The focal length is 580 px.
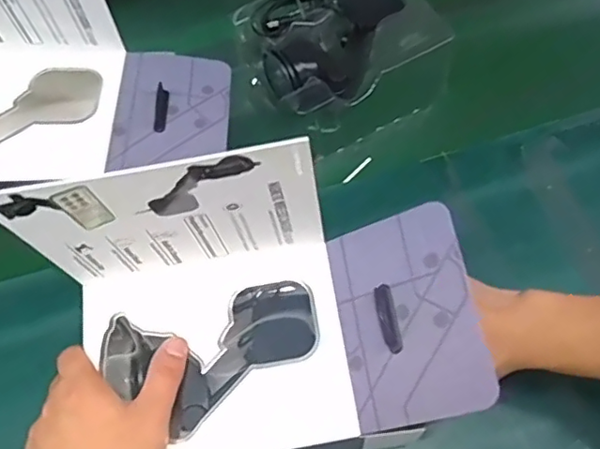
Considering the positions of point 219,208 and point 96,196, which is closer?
point 96,196

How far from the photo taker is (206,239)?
0.430 m

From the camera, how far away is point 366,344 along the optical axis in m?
0.423

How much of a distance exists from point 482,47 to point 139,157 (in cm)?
54.3

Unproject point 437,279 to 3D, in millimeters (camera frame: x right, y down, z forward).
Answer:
(97, 39, 403)

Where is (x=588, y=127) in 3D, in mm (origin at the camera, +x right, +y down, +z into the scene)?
(320, -107, 635)

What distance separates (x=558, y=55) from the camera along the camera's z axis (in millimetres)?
768

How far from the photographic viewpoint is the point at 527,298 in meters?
0.444

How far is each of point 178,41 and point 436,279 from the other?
62.8 centimetres

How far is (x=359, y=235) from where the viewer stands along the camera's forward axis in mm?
447

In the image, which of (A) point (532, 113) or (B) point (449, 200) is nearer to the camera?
(B) point (449, 200)

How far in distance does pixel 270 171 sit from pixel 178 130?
0.215 m

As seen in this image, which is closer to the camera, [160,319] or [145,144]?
[160,319]

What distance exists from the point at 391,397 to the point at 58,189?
25.5 cm

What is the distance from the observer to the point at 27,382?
1.747 ft

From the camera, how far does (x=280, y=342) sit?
449 mm

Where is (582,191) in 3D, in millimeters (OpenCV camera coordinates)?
(294, -34, 593)

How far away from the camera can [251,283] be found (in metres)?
0.456

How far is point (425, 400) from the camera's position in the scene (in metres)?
0.388

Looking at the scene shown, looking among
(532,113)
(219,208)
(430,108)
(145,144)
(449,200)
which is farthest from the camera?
(532,113)

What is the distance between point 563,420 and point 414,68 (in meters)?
0.391

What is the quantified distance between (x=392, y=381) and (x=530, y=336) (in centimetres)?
12.0

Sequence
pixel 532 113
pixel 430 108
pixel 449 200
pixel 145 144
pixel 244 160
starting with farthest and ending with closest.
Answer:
pixel 532 113
pixel 430 108
pixel 449 200
pixel 145 144
pixel 244 160
